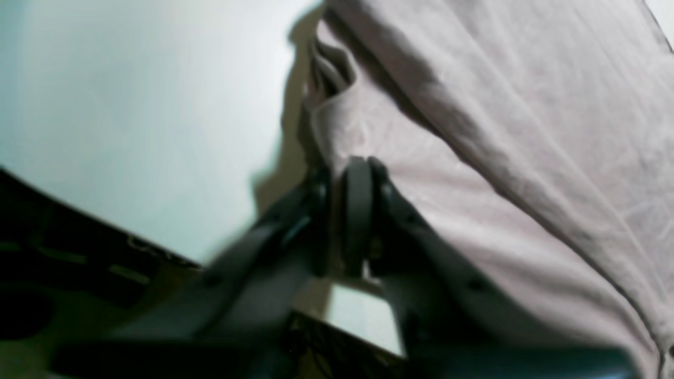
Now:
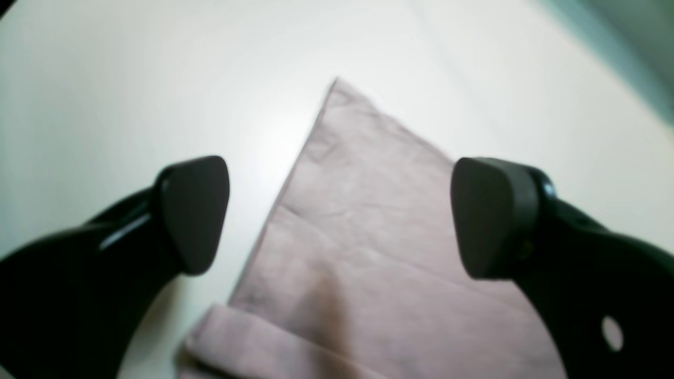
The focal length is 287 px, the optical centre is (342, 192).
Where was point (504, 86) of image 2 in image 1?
out of view
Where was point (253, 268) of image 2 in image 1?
out of view
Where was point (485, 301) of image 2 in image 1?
[626, 88]
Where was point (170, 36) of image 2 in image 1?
out of view
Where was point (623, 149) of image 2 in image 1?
out of view
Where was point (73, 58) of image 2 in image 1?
out of view
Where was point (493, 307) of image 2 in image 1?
[631, 97]
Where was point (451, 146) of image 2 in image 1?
out of view
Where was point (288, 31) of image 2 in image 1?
out of view
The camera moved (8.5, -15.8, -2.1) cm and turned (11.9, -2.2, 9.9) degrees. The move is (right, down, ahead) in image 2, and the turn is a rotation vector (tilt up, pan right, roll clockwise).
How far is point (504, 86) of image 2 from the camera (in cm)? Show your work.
Match in image 1: out of view, so can't triangulate
Depth by eye ≈ 32.4 cm
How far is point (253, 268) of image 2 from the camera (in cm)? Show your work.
Match in image 1: out of view, so can't triangulate
Depth by eye ≈ 18.4 cm
